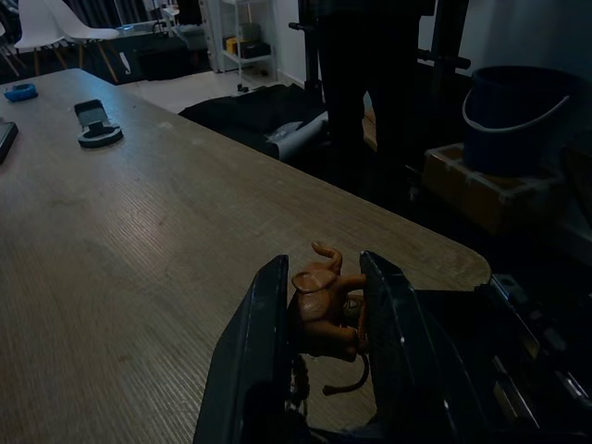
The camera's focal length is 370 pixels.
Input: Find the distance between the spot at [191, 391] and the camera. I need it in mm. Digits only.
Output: 241
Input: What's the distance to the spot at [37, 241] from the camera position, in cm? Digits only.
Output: 38
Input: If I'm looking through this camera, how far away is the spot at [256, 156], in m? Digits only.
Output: 0.50
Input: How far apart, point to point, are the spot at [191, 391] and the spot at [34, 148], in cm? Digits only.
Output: 53
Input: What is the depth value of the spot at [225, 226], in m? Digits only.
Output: 0.38
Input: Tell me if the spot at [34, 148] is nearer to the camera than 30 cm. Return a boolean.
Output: False
